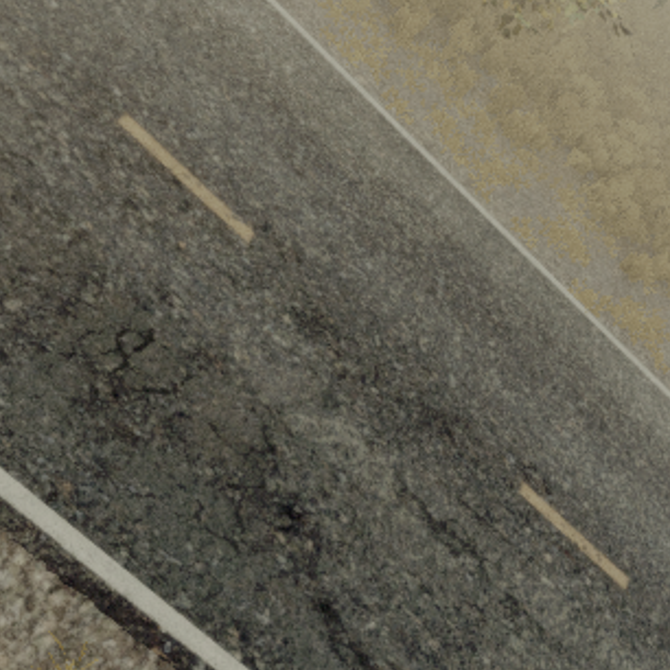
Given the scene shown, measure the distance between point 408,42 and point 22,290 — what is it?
7753mm

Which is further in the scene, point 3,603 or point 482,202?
point 482,202

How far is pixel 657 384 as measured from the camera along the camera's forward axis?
11.3 m

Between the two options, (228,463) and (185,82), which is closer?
(228,463)

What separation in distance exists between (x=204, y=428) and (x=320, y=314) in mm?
2011

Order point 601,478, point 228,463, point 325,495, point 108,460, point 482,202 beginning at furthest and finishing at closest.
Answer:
point 482,202, point 601,478, point 325,495, point 228,463, point 108,460

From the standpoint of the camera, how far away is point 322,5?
10567 mm

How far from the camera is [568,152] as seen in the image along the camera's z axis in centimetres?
1322

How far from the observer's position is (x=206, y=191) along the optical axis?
23.9ft

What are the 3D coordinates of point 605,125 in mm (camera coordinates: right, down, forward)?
(4606, -3617, 14167)

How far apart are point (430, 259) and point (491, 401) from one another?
1.89 m

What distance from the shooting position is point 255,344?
6.80 m

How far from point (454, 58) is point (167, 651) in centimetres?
1024

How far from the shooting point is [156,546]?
17.7 feet

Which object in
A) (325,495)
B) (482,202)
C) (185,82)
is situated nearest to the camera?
(325,495)

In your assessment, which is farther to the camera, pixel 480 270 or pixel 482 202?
pixel 482 202

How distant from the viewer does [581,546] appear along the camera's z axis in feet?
27.7

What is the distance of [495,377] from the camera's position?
8850 mm

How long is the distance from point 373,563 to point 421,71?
25.7 feet

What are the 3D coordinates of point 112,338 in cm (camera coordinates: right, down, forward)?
(-195, 3, 589)

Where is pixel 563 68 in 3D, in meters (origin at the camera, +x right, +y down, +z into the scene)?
(4.02, -4.82, 14.69)

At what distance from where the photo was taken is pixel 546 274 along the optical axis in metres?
10.7

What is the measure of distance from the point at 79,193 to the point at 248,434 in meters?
2.72
